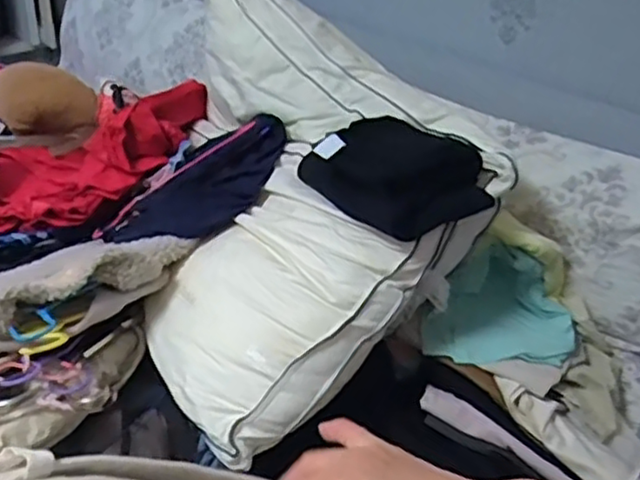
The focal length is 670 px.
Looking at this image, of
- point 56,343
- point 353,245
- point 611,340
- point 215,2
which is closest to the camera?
point 56,343

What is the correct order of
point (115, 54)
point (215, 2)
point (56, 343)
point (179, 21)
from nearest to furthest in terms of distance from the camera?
point (56, 343) < point (215, 2) < point (179, 21) < point (115, 54)

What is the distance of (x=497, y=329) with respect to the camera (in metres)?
0.966

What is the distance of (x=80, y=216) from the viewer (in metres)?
1.140

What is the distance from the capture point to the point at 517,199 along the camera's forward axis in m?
0.999

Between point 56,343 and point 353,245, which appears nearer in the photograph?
point 56,343

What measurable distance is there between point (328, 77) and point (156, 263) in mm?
396

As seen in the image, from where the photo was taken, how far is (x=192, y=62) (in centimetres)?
152.3

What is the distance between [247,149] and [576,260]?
519 mm

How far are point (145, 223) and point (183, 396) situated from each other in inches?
12.58

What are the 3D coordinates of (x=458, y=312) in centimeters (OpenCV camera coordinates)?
(20.3, 10.6, 98.1)

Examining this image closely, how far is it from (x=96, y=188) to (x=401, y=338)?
1.935 ft

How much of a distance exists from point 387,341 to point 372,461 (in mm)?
707

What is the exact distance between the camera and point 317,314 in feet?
2.657

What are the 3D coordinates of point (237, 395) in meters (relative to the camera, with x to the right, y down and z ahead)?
(-0.096, 0.182, 0.785)

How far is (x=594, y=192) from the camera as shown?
95.3 cm

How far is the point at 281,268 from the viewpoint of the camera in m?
0.846

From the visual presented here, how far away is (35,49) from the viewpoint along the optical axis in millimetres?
2621

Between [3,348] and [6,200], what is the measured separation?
1.785ft

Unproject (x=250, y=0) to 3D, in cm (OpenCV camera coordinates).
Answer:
(-11.2, -38.4, 107.2)

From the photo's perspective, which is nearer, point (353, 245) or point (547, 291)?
point (353, 245)

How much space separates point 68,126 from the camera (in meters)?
1.436

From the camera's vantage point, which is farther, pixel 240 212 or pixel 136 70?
pixel 136 70
